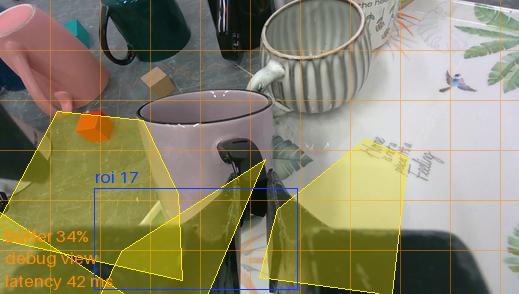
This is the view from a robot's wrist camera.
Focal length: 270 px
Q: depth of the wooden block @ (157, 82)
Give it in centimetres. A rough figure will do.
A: 31
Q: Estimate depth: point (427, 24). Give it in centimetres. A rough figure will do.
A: 31
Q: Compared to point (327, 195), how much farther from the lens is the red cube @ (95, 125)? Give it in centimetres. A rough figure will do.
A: 7
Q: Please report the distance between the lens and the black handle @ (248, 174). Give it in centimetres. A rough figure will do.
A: 13
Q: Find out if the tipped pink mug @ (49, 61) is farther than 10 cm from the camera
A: yes
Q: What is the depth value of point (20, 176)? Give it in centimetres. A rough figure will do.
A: 17
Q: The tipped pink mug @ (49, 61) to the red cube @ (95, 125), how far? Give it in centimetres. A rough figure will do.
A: 9
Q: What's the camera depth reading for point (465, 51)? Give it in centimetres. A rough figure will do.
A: 28
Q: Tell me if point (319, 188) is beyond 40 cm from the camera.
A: no
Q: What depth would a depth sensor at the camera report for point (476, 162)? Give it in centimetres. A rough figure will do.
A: 22
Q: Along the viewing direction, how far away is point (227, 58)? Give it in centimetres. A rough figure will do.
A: 31
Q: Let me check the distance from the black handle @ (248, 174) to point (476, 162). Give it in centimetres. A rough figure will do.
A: 21
